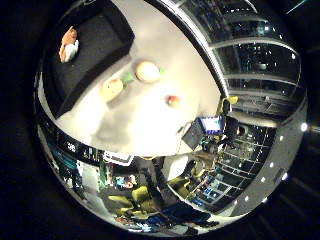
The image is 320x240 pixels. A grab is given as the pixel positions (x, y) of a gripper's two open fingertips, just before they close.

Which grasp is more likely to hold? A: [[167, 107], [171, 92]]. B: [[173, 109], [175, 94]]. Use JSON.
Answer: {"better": "B", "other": "slips"}

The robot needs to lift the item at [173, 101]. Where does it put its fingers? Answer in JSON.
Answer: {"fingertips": [[172, 109], [176, 94]]}

